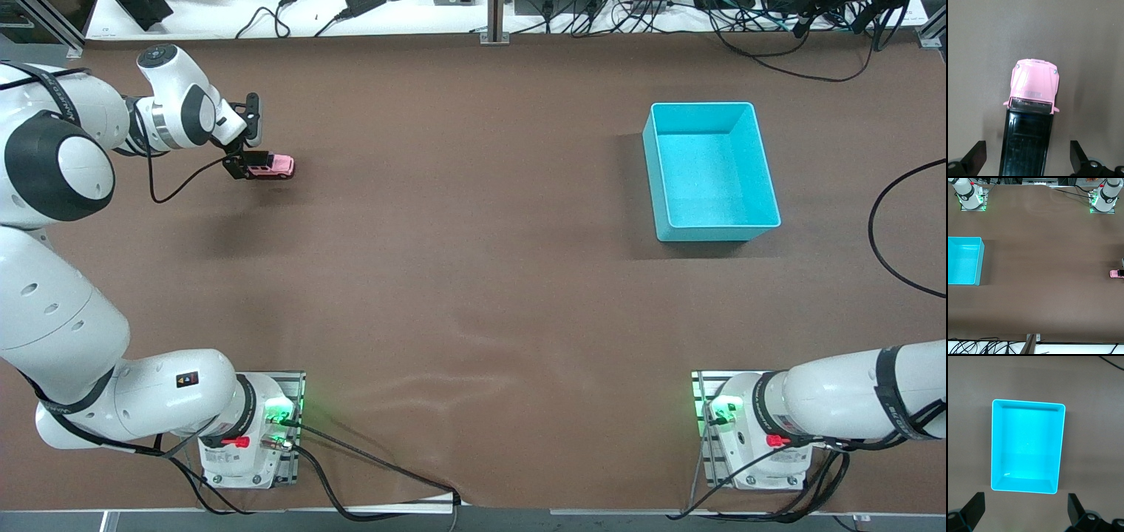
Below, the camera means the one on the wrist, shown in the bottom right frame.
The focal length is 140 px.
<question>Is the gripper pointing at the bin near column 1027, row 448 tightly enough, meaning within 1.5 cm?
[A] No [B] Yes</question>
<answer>[A]</answer>
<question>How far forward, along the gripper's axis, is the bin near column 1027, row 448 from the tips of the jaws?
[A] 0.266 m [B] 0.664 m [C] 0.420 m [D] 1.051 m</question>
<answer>[C]</answer>
